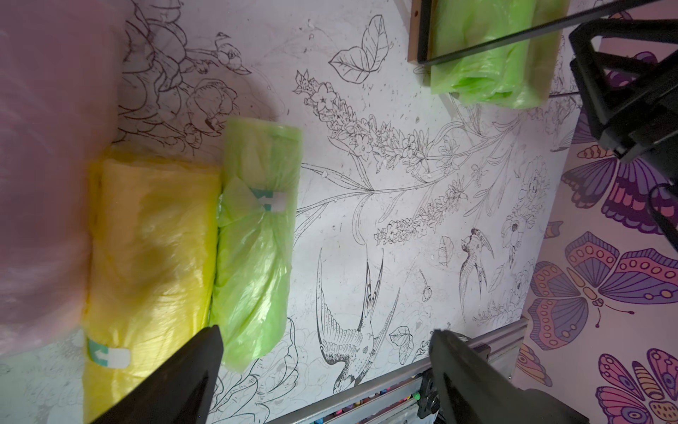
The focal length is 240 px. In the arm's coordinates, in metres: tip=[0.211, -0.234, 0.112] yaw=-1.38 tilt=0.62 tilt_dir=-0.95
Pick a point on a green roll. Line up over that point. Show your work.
Green roll: at (262, 147)
Spot straight below the gripper: (278, 282)
Error right in the picture ≈ -0.005 m
Error up in the picture ≈ 0.071 m
Picture right, in the arm's axes = (cos(yaw), sin(yaw)) = (cos(-1.38), sin(-1.38)) = (0.190, -0.982)
Picture up, in the arm's axes = (-sin(yaw), cos(yaw)) = (0.982, 0.190)
Move = error right · picture right + error up · picture up = -0.005 · (0.190, -0.982) + 0.071 · (0.982, 0.190) = (0.069, 0.018) m
New position = tip + move = (0.211, -0.234) + (0.069, 0.018) = (0.280, -0.216) m
Distance to move = √(0.069² + 0.018²) = 0.071 m
Lined up already (within 0.02 m)? 0.071 ≥ 0.02, so no
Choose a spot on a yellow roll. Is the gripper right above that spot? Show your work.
Yellow roll: at (154, 221)
Spot straight below the gripper: (278, 282)
Error right in the picture ≈ -0.053 m
Error up in the picture ≈ 0.042 m
Picture right, in the arm's axes = (cos(yaw), sin(yaw)) = (cos(-1.38), sin(-1.38)) = (0.190, -0.982)
Picture up, in the arm's axes = (-sin(yaw), cos(yaw)) = (0.982, 0.190)
Move = error right · picture right + error up · picture up = -0.053 · (0.190, -0.982) + 0.042 · (0.982, 0.190) = (0.031, 0.060) m
New position = tip + move = (0.211, -0.234) + (0.031, 0.060) = (0.242, -0.174) m
Distance to move = √(0.031² + 0.060²) = 0.068 m
Lined up (within 0.02 m)? 0.068 ≥ 0.02, so no
